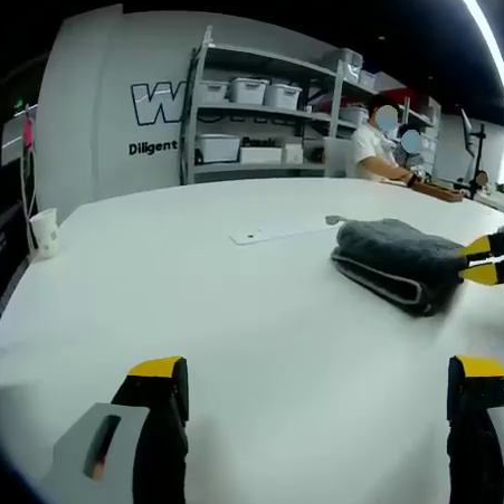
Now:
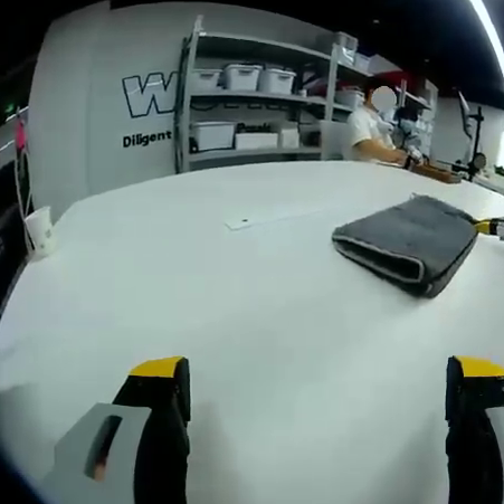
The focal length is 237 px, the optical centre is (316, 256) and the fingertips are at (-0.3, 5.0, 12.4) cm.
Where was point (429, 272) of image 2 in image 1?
[427, 293]
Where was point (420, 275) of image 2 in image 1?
[418, 297]
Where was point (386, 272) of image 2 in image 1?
[385, 292]
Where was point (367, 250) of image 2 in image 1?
[366, 271]
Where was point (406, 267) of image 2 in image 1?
[404, 289]
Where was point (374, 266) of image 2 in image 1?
[374, 286]
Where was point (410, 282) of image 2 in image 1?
[408, 303]
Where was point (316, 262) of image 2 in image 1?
[316, 279]
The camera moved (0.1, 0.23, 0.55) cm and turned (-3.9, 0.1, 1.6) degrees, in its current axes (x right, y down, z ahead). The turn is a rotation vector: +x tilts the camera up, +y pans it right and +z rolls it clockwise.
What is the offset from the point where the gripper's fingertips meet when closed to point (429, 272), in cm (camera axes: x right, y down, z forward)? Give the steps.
Match in image 1: (427, 293)
Lens distortion: too large to triangulate
Depth by eye ≈ 24.6 cm
Right of the camera ≈ 12.8 cm
Down from the camera ≈ 1.8 cm
From the fingertips = (right, down, depth) - fingertips = (12.8, 1.8, 24.6) - (-0.3, 5.0, 12.4) = (13.1, -3.2, 12.2) cm
Would the fingertips close on that exact spot? no
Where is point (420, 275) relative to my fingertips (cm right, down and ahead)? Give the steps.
Match in image 1: (418, 297)
Lens distortion: small
With the camera's turn undone = (418, 297) rotated by (3.9, -0.1, -1.6) degrees = (417, 278)
Parallax in x = 417 - 420 = -3 px, too small to triangulate
Depth by eye ≈ 24.5 cm
Right of the camera ≈ 11.6 cm
Down from the camera ≈ 2.1 cm
From the fingertips = (right, down, depth) - fingertips = (11.6, 2.1, 24.5) - (-0.3, 5.0, 12.4) = (11.9, -2.9, 12.1) cm
Would the fingertips close on that exact spot? no
